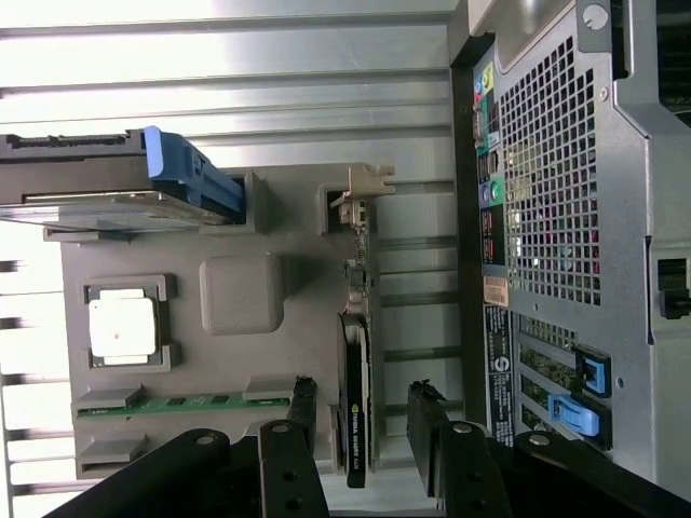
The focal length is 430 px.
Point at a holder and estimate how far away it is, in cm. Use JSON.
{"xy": [242, 290], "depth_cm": 15.5}
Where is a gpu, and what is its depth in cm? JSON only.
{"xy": [354, 405], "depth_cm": 22.3}
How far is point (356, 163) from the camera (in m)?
0.299
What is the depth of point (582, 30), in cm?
14.8
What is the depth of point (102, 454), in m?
0.270
